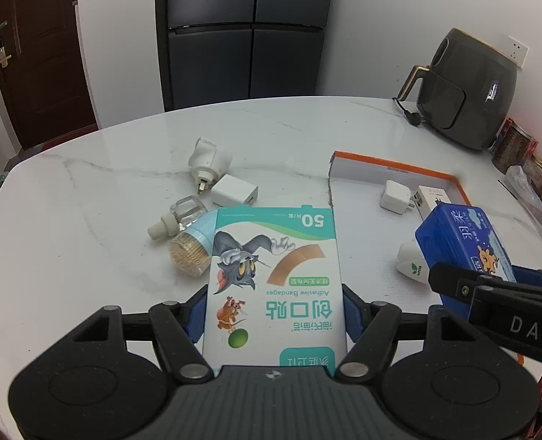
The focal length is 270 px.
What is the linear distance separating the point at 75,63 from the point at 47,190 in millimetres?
1790

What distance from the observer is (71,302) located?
0.246 meters

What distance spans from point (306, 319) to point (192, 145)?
0.412 metres

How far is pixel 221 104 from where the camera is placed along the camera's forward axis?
57.0 cm

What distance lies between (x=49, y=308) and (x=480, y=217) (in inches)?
17.28

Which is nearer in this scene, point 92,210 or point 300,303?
point 300,303

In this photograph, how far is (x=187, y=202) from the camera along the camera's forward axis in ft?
1.085

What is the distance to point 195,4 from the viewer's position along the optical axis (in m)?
0.886

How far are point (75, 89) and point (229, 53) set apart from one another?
1344 mm

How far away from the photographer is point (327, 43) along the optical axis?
1.275m

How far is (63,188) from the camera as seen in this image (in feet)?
1.203

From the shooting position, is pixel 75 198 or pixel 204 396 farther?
pixel 75 198

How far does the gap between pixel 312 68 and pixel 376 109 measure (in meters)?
0.893

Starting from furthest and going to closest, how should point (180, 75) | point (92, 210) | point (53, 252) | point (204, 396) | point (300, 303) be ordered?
point (180, 75)
point (92, 210)
point (53, 252)
point (300, 303)
point (204, 396)

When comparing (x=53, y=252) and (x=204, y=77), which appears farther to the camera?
(x=204, y=77)

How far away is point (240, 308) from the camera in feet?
0.397

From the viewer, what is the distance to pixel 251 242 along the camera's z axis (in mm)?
141

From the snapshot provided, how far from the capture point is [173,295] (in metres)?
0.271

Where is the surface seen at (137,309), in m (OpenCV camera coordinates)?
(-0.143, 0.094, 0.255)

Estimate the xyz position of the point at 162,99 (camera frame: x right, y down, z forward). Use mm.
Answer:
(-524, -583, 1149)

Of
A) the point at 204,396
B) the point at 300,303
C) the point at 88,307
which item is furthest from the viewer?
the point at 88,307

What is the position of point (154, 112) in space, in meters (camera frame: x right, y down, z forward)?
(-0.574, -0.530, 1.179)

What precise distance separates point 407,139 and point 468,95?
20.9cm
